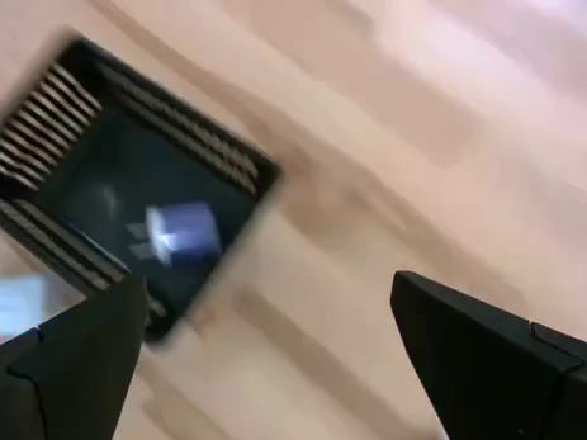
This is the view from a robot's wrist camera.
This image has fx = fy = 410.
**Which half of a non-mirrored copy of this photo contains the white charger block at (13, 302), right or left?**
left

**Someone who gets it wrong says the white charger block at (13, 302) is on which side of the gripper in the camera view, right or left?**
right

